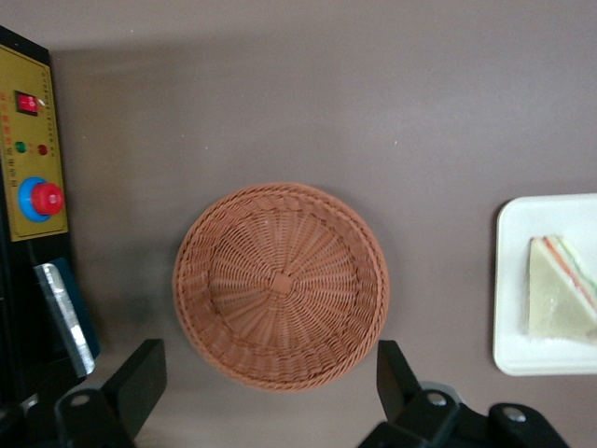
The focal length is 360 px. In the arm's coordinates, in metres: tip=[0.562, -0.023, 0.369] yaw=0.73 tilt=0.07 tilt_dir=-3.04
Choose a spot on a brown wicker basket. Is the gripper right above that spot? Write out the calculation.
Brown wicker basket: at (281, 282)
Spot straight below the gripper: (306, 235)
Offset right in the image: about -0.037 m
Offset up in the image: about -0.069 m
Image right, in the arm's axes = (cos(yaw), sin(yaw)) = (cos(0.73), sin(0.73)) = (0.745, 0.667)
Image up, in the arm's axes = (-sin(yaw), cos(yaw)) = (-0.667, 0.745)
Move = offset right * image right + offset up * image up = -0.037 * (0.745, 0.667) + (-0.069) * (-0.667, 0.745) = (0.018, -0.076) m
New position = tip + move = (0.562, -0.023) + (0.018, -0.076) = (0.580, -0.099) m
Length of the move = sqrt(0.018^2 + (-0.076)^2) = 0.078 m
Lined up (within 0.02 m)? 0.078 >= 0.02, so no
